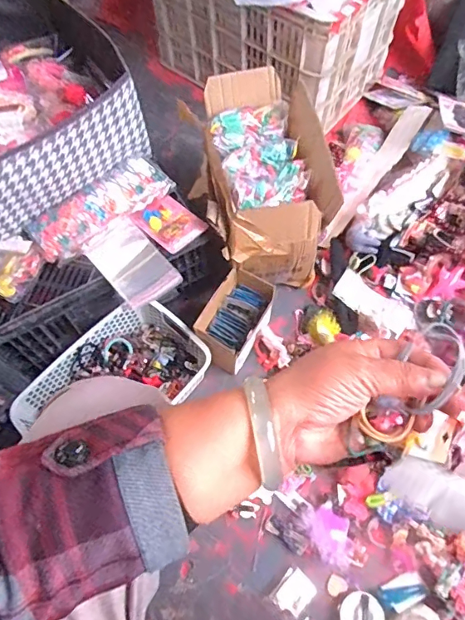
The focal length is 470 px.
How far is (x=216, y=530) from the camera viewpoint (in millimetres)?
757

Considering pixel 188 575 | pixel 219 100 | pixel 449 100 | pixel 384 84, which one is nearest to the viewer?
pixel 188 575

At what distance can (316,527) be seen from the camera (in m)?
0.72

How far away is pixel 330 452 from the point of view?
1.017 feet

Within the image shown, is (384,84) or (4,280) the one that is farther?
(384,84)

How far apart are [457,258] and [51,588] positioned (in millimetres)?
852

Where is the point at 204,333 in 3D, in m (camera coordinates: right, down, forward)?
(-0.047, 0.040, 0.796)

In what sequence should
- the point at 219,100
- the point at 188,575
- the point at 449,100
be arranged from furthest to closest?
the point at 449,100, the point at 219,100, the point at 188,575

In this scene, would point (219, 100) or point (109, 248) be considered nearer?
point (109, 248)

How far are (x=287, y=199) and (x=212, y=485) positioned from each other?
1.892ft

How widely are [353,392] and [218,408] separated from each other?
0.09 meters

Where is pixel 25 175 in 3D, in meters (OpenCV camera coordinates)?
(-0.295, -0.191, 0.668)

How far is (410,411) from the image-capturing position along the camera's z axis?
0.30m

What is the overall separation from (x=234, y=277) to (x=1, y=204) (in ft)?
1.26

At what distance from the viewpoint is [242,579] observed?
72.7 centimetres

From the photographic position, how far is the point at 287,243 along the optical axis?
762mm

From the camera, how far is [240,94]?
2.854ft

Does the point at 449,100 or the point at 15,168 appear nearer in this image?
the point at 15,168

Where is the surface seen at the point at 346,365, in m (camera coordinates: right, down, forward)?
(0.073, 0.035, 0.298)

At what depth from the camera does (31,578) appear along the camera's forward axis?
258 mm

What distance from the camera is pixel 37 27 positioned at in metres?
0.81

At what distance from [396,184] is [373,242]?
138 millimetres

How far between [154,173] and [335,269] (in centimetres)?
40.5
